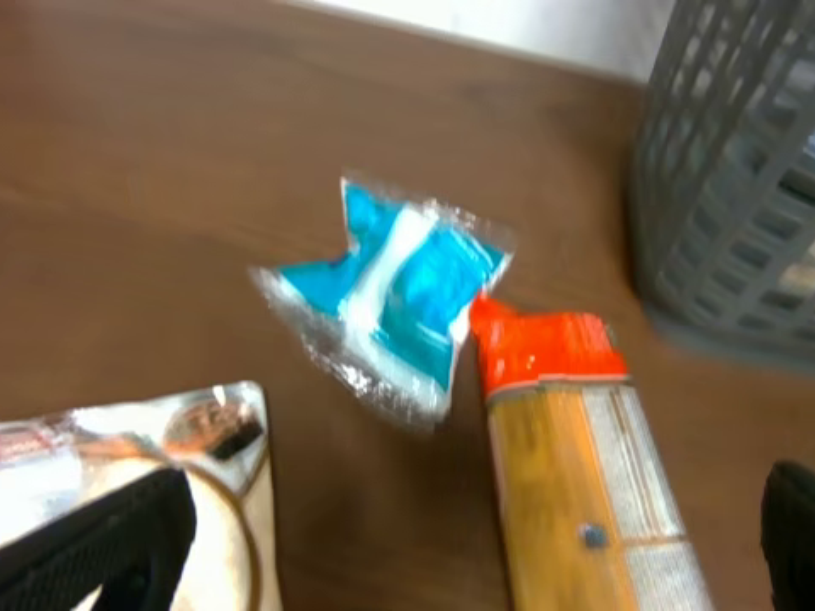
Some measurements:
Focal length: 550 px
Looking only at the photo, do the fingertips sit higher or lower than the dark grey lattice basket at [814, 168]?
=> Lower
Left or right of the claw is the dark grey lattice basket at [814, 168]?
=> Right
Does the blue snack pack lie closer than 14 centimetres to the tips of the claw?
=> Nope
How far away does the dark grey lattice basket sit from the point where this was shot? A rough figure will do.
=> Roughly 23 centimetres
